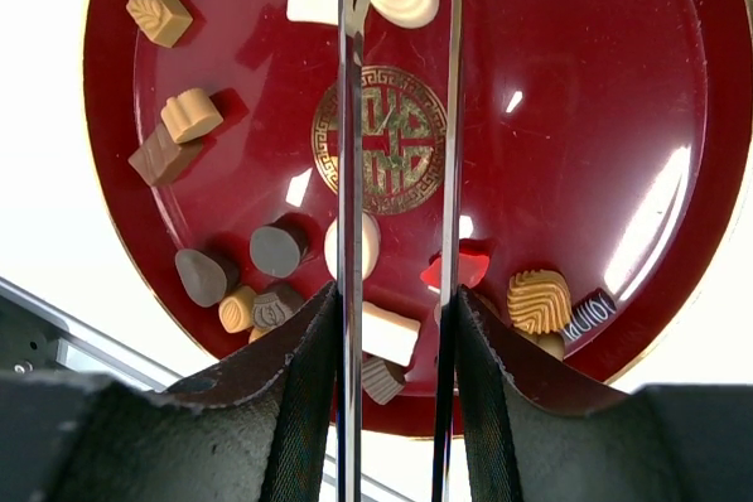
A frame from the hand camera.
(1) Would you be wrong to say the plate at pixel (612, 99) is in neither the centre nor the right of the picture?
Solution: Yes.
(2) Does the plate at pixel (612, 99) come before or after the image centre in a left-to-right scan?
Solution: After.
